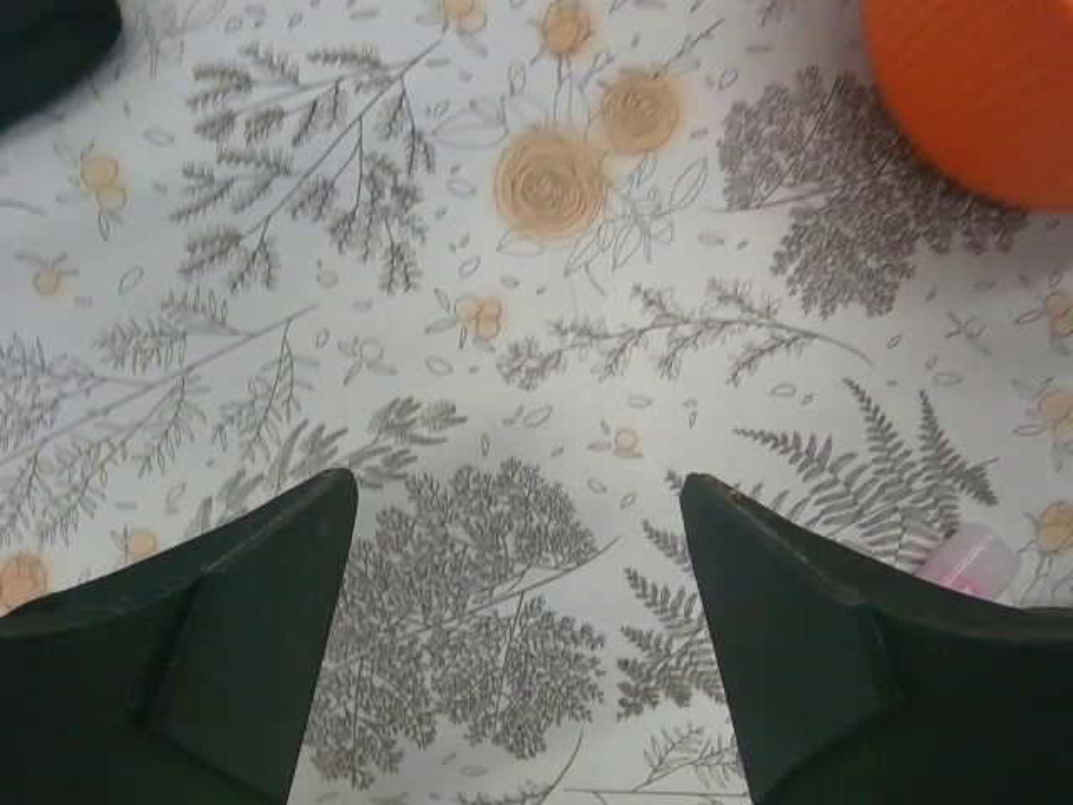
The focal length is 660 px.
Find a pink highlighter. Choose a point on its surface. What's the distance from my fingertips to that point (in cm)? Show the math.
Where the fingertips would meet: pixel (517, 488), depth ≈ 14.9 cm
Pink highlighter: pixel (974, 562), depth ≈ 22.5 cm
Forward = object depth - fingertip depth = 22.5 - 14.9 = 7.6 cm
Right of the fingertips ≈ 15.8 cm
Down from the fingertips ≈ 3.5 cm
Straight-line distance = sqrt(forward^2 + right^2 + down^2) = sqrt(7.6^2 + 15.8^2 + 3.5^2) = 17.9 cm
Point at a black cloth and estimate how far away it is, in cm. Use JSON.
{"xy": [54, 41], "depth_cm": 20.8}
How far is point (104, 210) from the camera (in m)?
0.228
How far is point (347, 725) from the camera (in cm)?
23.3
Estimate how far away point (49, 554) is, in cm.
23.0
